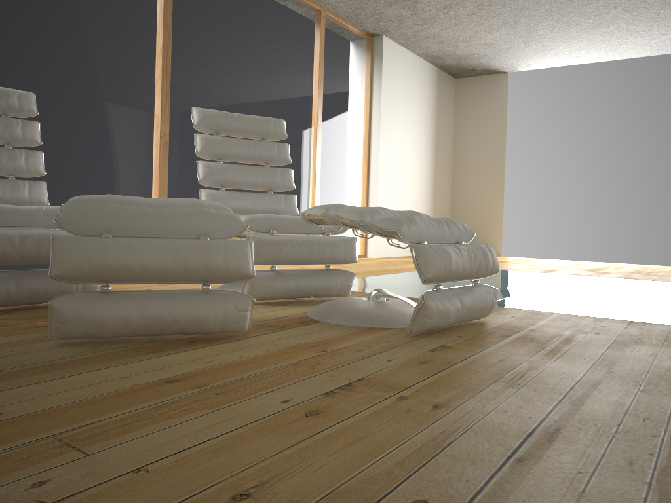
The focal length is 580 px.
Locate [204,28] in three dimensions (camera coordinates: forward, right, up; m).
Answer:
(4.38, -0.99, 1.55)

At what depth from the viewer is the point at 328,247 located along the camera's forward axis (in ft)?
8.62

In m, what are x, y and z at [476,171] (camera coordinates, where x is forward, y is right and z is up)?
(7.95, 1.93, 0.85)

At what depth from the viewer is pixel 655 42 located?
6.33 m

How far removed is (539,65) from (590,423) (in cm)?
704

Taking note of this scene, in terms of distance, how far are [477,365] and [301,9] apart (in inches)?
181

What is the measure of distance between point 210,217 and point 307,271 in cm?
90

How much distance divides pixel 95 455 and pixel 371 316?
131cm

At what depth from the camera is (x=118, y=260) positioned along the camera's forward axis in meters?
1.61

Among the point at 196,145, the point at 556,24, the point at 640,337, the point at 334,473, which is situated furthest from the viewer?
the point at 556,24

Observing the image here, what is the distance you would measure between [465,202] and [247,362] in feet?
22.7

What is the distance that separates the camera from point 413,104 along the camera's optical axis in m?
7.05

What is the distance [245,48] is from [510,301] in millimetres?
3080

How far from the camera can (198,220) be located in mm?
1811

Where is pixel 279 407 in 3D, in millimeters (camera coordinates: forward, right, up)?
(1123, -108, -336)

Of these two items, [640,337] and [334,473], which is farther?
[640,337]

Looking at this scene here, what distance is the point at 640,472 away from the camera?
0.87 metres

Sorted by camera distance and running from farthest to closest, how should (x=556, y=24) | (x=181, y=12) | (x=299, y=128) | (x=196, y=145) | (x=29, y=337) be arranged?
1. (x=556, y=24)
2. (x=299, y=128)
3. (x=181, y=12)
4. (x=196, y=145)
5. (x=29, y=337)

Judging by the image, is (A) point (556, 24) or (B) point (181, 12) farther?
(A) point (556, 24)

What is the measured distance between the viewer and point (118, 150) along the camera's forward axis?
149 inches

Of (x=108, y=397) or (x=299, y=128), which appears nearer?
(x=108, y=397)

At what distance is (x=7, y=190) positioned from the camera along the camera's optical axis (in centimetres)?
263

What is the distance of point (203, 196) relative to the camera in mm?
2984
